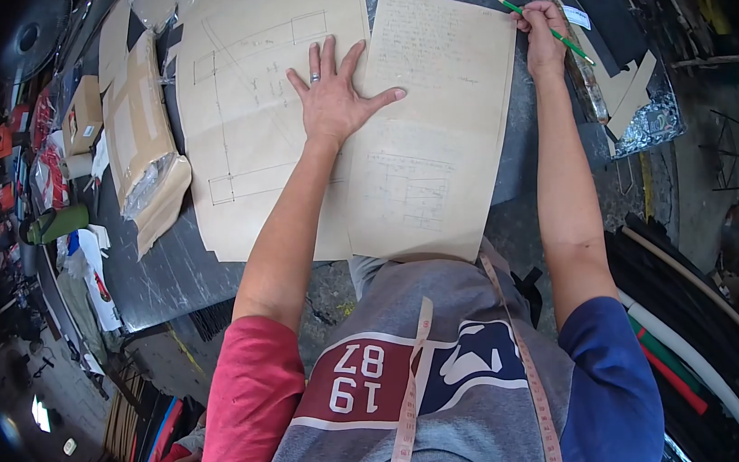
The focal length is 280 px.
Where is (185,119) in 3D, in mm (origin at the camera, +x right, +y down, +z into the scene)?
(-379, -223, 445)

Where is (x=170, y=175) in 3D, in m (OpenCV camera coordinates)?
(-0.435, -0.118, 0.487)

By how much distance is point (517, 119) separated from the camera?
0.365m

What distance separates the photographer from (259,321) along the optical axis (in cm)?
25.2

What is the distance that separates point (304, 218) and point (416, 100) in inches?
9.46

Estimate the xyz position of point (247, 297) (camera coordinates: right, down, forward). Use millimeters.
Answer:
(-127, 68, 264)

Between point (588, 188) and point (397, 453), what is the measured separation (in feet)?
1.136

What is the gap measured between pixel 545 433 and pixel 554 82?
402 mm

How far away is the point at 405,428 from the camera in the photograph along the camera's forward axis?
15.3 cm

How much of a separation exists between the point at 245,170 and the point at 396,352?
15.59 inches

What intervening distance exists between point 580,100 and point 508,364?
421 millimetres

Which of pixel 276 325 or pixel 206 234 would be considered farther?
pixel 206 234

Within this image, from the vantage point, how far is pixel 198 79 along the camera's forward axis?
407mm

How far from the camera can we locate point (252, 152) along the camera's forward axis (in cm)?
45.0

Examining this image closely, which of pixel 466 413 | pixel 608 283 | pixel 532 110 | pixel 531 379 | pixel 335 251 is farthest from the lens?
pixel 335 251

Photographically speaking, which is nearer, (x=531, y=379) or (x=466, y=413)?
(x=466, y=413)

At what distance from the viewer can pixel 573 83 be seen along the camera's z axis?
0.320 metres

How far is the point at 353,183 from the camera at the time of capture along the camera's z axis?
438 mm

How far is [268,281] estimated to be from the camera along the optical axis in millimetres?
273

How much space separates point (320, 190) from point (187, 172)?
33.6cm

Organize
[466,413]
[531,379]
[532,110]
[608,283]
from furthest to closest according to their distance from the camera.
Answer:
[532,110] → [608,283] → [531,379] → [466,413]

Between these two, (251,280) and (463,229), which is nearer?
(251,280)

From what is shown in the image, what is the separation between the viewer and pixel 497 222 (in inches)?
49.17
